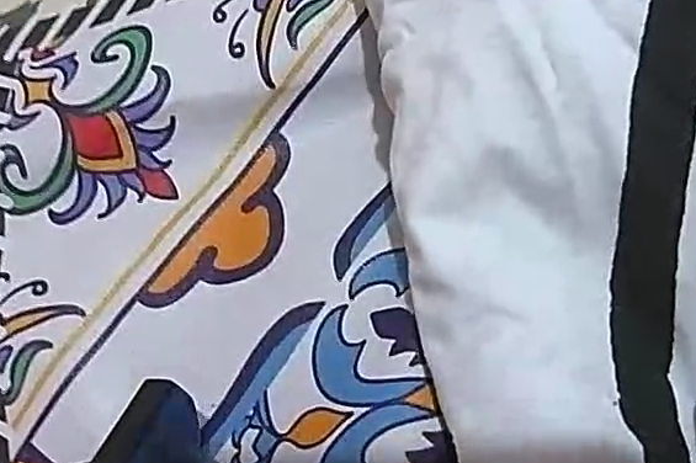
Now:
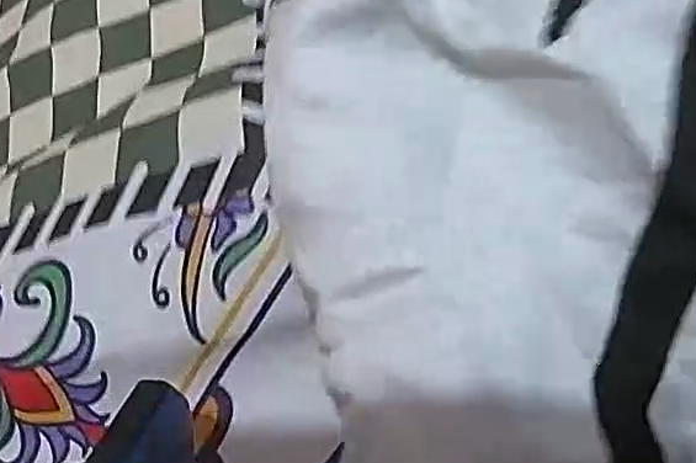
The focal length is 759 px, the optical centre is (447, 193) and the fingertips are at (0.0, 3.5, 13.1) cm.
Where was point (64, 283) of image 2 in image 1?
[144, 42]
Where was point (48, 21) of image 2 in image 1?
out of view
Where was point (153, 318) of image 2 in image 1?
[228, 67]
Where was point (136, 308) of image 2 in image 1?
[212, 59]
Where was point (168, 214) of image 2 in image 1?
out of view
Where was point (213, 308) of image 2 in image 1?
[285, 56]
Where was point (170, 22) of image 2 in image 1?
out of view
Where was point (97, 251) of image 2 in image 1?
[179, 16]
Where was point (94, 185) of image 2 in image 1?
out of view
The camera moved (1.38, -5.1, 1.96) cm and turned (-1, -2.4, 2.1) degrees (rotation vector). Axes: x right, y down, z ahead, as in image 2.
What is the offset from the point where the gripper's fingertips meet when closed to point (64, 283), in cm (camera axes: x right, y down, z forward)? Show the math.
Same point in image 1: (144, 42)
Lens distortion: too large to triangulate
Estimated depth ~ 13.5 cm
Right of the camera ~ -7.5 cm
Down from the camera ~ 1.8 cm
From the fingertips = (right, down, depth) - fingertips = (-7.5, 1.8, 13.5) - (0.0, 3.5, 13.1) = (-7.5, -1.7, 0.4) cm
Is that point where the fingertips would close? no
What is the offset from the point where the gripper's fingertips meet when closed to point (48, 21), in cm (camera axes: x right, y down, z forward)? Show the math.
Same point in image 1: out of view, so can't triangulate
Estimated depth ~ 18.0 cm
Right of the camera ~ -10.7 cm
Down from the camera ~ -4.6 cm
From the fingertips = (right, down, depth) - fingertips = (-10.7, -4.6, 18.0) - (0.0, 3.5, 13.1) = (-10.7, -8.1, 4.9) cm
Is that point where the fingertips would close? no
